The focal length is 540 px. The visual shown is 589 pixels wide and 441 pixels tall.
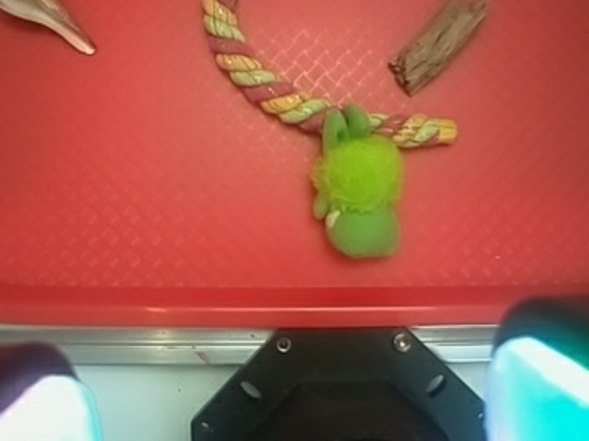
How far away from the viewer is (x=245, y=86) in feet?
0.907

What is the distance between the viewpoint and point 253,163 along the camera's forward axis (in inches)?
11.10

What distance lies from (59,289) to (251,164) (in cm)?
11.9

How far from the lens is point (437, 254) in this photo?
0.283 meters

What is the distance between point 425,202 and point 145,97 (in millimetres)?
157

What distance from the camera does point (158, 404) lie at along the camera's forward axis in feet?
0.940

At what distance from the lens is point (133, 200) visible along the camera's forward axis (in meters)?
0.281

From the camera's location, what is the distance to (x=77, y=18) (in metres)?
0.280

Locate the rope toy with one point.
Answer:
[230,35]

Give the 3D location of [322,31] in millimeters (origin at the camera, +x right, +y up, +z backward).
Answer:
(15, 100, -282)

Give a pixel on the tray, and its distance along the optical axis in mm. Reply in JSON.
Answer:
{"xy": [132, 264], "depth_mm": 282}

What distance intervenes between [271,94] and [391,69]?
66 mm

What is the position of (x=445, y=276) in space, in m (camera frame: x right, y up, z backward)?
(0.079, -0.029, -0.284)

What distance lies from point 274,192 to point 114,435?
0.153 meters

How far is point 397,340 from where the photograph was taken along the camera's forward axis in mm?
269

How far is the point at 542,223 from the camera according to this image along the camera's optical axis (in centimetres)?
28.4
